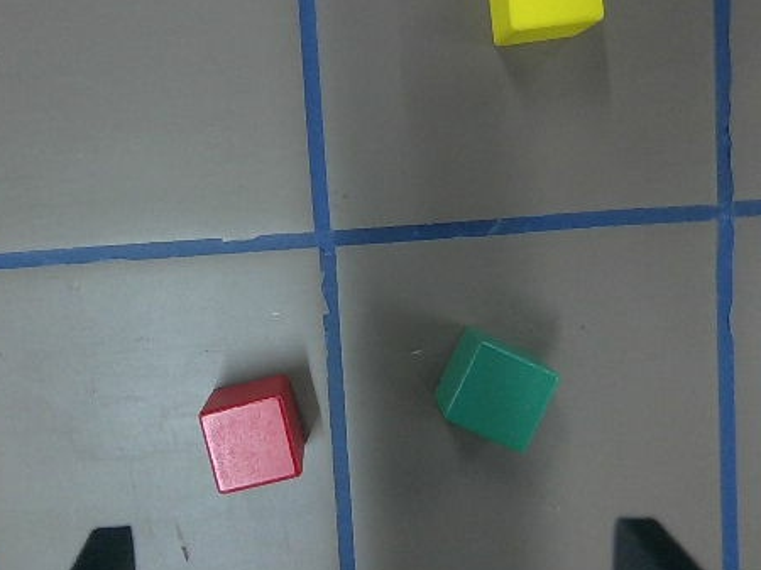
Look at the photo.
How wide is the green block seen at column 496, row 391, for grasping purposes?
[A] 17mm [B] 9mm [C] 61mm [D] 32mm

C

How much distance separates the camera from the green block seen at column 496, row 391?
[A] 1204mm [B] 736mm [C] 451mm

C

